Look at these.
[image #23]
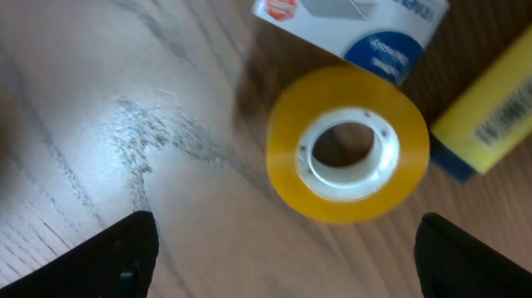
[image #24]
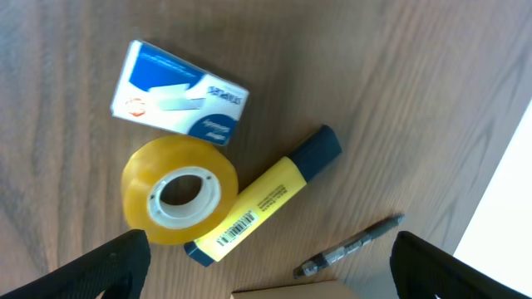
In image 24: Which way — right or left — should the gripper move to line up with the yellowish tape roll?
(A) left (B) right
(A)
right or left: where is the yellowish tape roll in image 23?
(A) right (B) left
(A)
